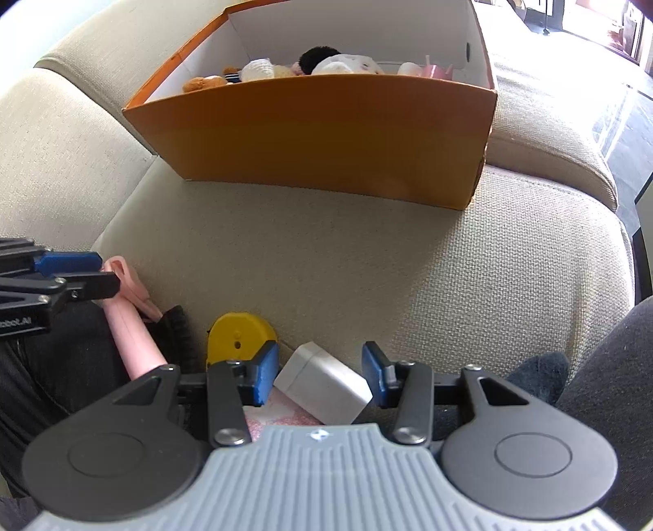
- Guess how far the yellow tape measure at (239, 338) is from the lens.
A: 20.1cm B: 29.5cm C: 13.7cm D: 9.3cm
- A
- If I'm looking through this camera, how far away is the white charger at (327, 381)?
A: 31.1cm B: 10.0cm C: 17.6cm
- C
- how far apart the surface at (387, 36) and the white charger at (327, 381)
A: 67.3cm B: 125.9cm C: 35.9cm D: 235.6cm
- C
- what is distance of the orange box at (327, 134) to the camera
A: 19.2cm B: 10.8cm
- A
- Say the depth of the surface at (516, 235).
A: 20.5cm B: 5.2cm C: 40.8cm D: 10.3cm
- A
- Can you measure the orange box at (327, 134) to the yellow tape measure at (239, 338)?
A: 105.1cm B: 15.2cm C: 55.2cm D: 29.0cm
- B
